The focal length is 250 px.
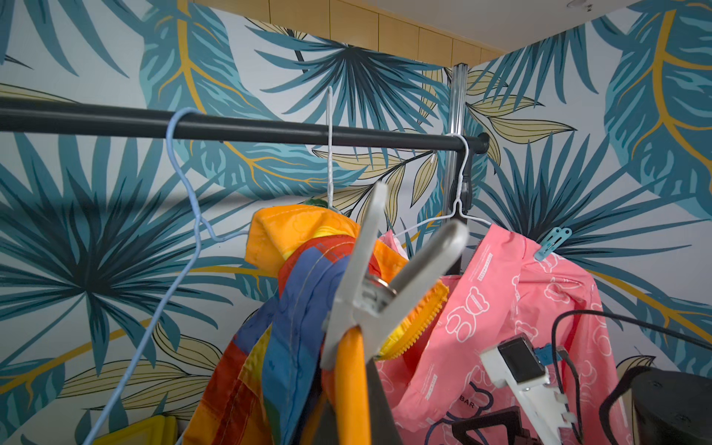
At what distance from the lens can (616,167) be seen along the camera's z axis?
1.612 ft

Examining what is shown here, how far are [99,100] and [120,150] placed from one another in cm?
7.7

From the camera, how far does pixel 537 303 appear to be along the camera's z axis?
0.356 m

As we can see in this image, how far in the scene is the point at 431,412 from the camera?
312 millimetres

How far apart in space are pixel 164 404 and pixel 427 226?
2.659 feet

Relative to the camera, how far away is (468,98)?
765 millimetres

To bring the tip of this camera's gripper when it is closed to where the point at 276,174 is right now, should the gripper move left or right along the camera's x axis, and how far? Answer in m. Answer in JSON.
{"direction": "left", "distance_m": 0.185}

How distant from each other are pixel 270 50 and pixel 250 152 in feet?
0.688

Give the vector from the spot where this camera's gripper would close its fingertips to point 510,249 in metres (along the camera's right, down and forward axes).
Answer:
(0.220, -0.014, 0.259)

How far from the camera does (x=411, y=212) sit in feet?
2.641

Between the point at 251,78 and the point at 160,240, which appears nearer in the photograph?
the point at 160,240

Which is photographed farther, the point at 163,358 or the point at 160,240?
the point at 163,358

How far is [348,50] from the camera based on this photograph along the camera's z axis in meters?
0.620

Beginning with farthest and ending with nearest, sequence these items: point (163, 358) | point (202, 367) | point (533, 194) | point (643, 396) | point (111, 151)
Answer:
point (533, 194), point (202, 367), point (163, 358), point (111, 151), point (643, 396)

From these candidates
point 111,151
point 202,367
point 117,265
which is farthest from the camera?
point 202,367

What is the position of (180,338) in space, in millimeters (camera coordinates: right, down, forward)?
(-379, 236, 539)

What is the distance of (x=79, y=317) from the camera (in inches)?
17.70

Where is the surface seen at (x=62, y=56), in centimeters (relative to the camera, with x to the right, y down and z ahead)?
(-45.7, -24.1, 38.9)

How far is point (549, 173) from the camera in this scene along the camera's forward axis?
1.952ft

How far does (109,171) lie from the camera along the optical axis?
0.439 m

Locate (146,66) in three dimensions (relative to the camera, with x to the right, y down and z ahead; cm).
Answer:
(-37.0, -25.8, 44.0)

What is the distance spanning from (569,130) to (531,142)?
8.0 centimetres

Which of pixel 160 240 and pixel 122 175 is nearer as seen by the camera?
pixel 122 175

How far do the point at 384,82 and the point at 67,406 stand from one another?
94.3 cm

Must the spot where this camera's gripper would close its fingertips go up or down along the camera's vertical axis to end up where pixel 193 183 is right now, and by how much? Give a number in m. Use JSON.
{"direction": "up", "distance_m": 0.123}

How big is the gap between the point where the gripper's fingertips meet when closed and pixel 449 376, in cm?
29.0

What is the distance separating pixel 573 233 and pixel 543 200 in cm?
9.3
